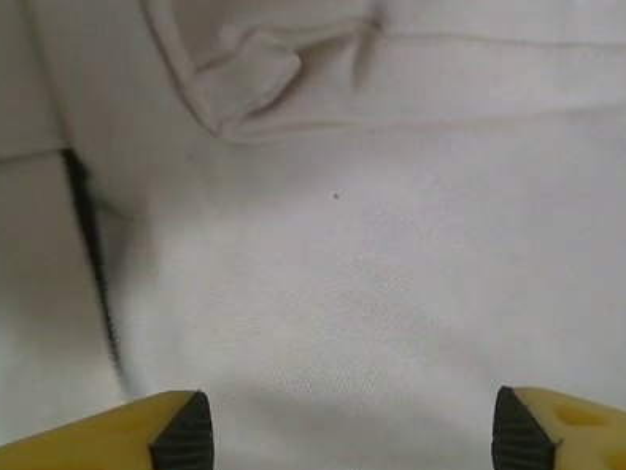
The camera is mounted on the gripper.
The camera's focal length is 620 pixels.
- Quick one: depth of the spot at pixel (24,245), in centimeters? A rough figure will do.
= 12
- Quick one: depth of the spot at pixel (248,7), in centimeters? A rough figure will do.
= 13
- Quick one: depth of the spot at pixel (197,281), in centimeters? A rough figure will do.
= 14
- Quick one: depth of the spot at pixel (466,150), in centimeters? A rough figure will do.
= 17
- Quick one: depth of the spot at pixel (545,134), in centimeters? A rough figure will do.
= 18
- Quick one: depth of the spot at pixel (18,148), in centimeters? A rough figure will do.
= 12
